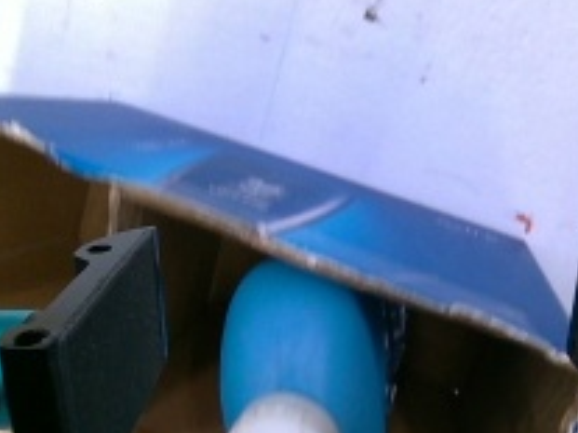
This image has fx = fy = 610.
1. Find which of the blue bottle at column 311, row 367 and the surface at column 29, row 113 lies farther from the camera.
the surface at column 29, row 113
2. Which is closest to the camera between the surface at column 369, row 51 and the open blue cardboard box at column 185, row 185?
the open blue cardboard box at column 185, row 185
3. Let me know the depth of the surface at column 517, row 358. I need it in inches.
roughly 10 inches
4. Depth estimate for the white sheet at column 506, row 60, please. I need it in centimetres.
roughly 31 centimetres
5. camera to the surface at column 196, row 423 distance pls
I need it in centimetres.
roughly 25 centimetres
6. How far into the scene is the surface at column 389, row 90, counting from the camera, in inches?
roughly 13 inches
